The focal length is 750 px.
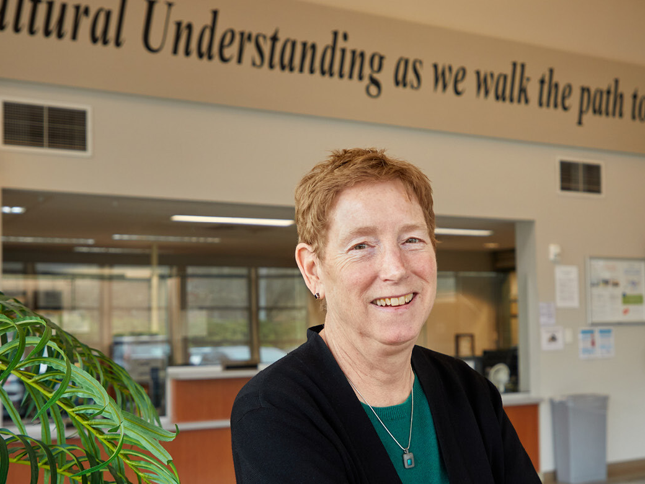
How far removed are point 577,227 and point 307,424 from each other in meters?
6.04

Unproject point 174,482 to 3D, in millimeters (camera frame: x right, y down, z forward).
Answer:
(-277, 451, 1416)

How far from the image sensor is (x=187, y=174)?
5178 mm

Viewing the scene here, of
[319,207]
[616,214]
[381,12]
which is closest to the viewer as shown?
[319,207]

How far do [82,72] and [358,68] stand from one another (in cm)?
202

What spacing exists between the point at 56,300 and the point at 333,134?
3.84 metres

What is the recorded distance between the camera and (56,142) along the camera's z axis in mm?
4794

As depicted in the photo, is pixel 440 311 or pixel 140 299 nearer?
pixel 140 299

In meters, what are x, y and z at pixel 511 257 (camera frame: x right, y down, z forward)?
(2.74, 0.22, 10.71)

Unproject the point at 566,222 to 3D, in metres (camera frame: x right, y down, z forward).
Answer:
(2.21, -0.18, 6.68)

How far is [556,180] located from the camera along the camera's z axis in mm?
6670

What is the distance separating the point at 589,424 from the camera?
20.7ft

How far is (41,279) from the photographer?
25.8 feet

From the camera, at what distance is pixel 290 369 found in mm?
1280

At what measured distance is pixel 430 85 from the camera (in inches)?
235

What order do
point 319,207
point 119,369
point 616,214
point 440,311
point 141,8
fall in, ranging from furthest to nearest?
point 440,311, point 616,214, point 141,8, point 119,369, point 319,207

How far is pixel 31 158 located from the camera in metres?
4.71

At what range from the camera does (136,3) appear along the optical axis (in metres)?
4.93

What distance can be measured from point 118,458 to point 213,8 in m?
4.20

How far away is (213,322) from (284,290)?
964 millimetres

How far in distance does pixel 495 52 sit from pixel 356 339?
5.47m

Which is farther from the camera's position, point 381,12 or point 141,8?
point 381,12
